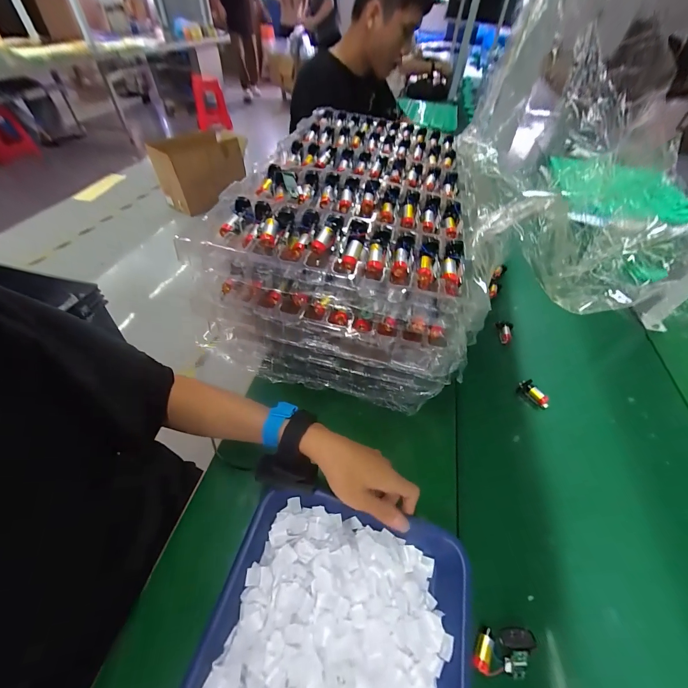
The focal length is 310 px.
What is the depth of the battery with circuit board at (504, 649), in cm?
30.9
